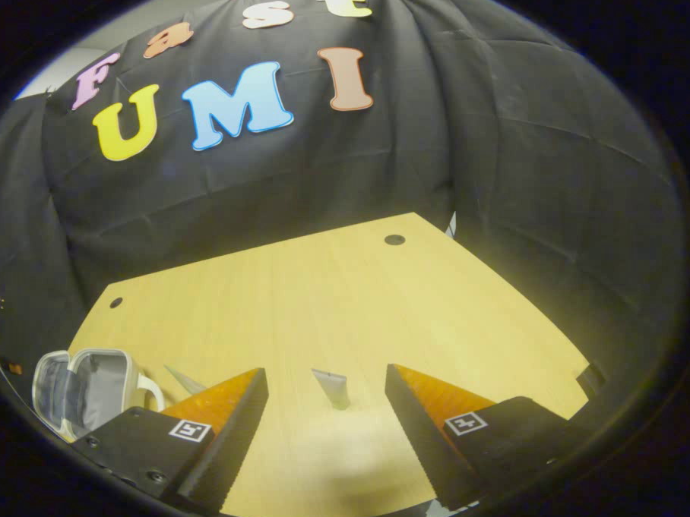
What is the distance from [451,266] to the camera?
496 mm

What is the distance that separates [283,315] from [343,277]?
0.15 m

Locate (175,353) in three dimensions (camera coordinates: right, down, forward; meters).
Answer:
(-0.305, 0.200, 0.332)

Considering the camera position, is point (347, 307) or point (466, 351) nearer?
point (466, 351)

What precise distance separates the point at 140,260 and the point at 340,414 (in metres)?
0.96

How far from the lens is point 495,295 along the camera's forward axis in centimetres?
40.1

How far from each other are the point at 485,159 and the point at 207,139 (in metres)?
0.90

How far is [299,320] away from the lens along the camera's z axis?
404 millimetres

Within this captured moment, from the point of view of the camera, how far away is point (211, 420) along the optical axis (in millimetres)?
70

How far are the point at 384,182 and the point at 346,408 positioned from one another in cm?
76.7

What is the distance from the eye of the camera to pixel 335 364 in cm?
32.4

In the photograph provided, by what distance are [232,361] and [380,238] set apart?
47.0 cm

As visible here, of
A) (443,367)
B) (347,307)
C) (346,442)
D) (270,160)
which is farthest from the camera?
(270,160)

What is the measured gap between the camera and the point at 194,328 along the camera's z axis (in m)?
0.39

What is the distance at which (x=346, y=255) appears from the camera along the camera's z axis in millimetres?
568

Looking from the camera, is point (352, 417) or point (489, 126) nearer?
point (352, 417)

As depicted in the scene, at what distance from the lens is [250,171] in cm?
70.0

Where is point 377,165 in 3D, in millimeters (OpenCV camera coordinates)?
(117, -363, 774)

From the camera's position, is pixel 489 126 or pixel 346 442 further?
pixel 489 126

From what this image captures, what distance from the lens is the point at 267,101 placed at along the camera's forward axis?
61.1cm

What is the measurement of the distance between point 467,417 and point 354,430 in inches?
9.15

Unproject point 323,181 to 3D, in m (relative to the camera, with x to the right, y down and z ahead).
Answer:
(-0.068, -0.291, 0.764)

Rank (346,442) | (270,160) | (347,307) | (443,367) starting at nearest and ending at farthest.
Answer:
1. (346,442)
2. (443,367)
3. (347,307)
4. (270,160)
